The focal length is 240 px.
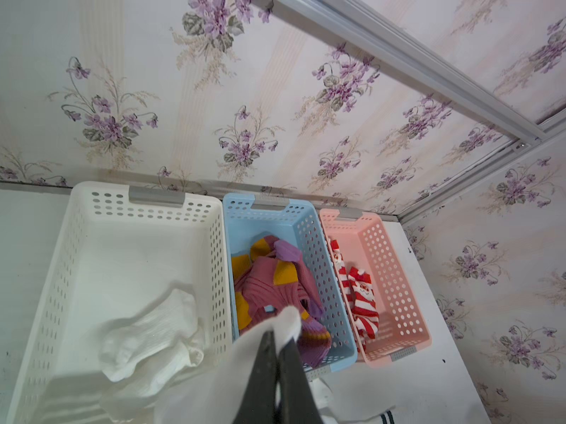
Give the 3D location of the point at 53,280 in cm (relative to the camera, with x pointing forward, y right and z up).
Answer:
(26.6, -26.1, -7.3)

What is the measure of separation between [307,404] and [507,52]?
607mm

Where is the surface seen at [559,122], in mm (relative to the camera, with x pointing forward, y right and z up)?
(564, 645, 198)

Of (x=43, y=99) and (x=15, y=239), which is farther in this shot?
(x=15, y=239)

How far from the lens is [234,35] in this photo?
293mm

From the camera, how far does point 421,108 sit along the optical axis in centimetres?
48.2

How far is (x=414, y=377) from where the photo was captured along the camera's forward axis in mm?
550

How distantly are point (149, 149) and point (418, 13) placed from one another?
17.51 inches

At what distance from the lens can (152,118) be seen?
1.160ft

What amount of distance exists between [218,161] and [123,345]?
30.6 cm

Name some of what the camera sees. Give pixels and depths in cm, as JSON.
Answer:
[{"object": "white basket", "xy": [75, 227], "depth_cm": 32.3}, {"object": "pink basket", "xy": [395, 264], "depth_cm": 59.4}, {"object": "blue basket", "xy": [310, 235], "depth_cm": 53.0}]

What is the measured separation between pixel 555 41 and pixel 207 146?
25.03 inches

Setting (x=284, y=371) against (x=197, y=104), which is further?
(x=197, y=104)

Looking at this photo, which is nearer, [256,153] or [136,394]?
[136,394]

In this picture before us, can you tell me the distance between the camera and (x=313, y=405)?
0.202 feet

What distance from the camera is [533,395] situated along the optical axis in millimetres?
601

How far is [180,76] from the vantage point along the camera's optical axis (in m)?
0.32

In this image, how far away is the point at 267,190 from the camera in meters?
0.58
